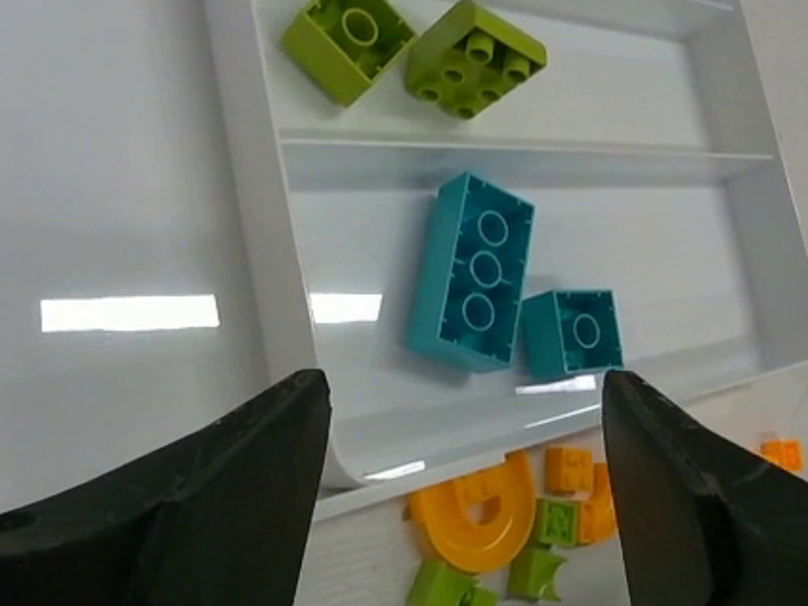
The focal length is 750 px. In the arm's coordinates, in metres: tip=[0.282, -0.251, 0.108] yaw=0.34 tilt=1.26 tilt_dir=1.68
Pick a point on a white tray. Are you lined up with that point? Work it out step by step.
White tray: at (333, 264)
Going straight down, the gripper lands at: (292, 440)
Error right in the picture ≈ 0.008 m
Error up in the picture ≈ 0.059 m
Picture right, in the arm's axes = (cos(yaw), sin(yaw)) = (cos(0.34), sin(0.34)) = (0.943, 0.333)
Picture up, in the arm's axes = (-sin(yaw), cos(yaw)) = (-0.333, 0.943)
Move = error right × picture right + error up × picture up = 0.008 × (0.943, 0.333) + 0.059 × (-0.333, 0.943) = (-0.012, 0.058) m
Target = tip + move = (0.282, -0.251) + (-0.012, 0.058) = (0.270, -0.193) m
Length of the move = √((-0.012)² + 0.058²) = 0.059 m
Lined up (within 0.02 m)? 0.059 ≥ 0.02, so no
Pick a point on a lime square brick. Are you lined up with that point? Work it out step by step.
Lime square brick: at (344, 37)
Going straight down, the gripper lands at: (292, 440)
Error right in the picture ≈ -0.003 m
Error up in the picture ≈ 0.129 m
Picture right, in the arm's axes = (cos(yaw), sin(yaw)) = (cos(0.34), sin(0.34)) = (0.943, 0.333)
Picture up, in the arm's axes = (-sin(yaw), cos(yaw)) = (-0.333, 0.943)
Move = error right × picture right + error up × picture up = -0.003 × (0.943, 0.333) + 0.129 × (-0.333, 0.943) = (-0.046, 0.121) m
Target = tip + move = (0.282, -0.251) + (-0.046, 0.121) = (0.236, -0.130) m
Length of the move = √((-0.046)² + 0.121²) = 0.129 m
Lined up (within 0.02 m)? 0.129 ≥ 0.02, so no
